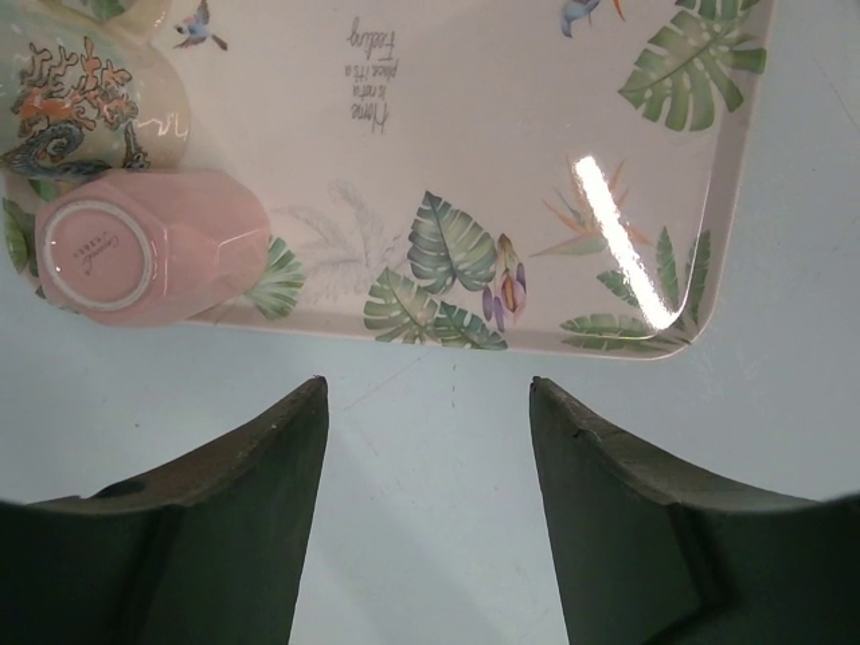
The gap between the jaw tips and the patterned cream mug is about 21.4 cm.
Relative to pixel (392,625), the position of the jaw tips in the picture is higher.
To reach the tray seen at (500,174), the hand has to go right.
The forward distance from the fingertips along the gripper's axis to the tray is 20.2 cm.
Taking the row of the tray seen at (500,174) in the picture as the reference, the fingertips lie below it.
